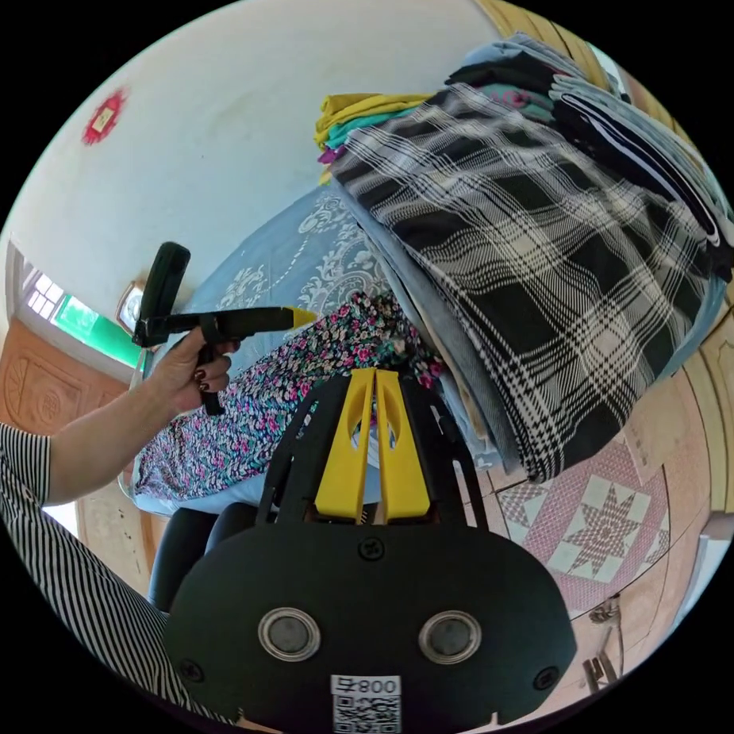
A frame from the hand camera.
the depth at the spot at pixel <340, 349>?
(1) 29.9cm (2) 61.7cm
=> (1) 29.9cm
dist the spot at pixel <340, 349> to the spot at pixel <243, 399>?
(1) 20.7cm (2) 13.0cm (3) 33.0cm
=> (1) 20.7cm
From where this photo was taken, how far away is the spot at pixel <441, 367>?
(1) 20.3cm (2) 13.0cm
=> (1) 20.3cm
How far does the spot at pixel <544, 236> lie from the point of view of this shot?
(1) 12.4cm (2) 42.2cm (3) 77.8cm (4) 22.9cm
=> (1) 12.4cm
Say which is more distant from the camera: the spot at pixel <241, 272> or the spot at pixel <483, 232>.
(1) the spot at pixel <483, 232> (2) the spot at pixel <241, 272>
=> (2) the spot at pixel <241, 272>
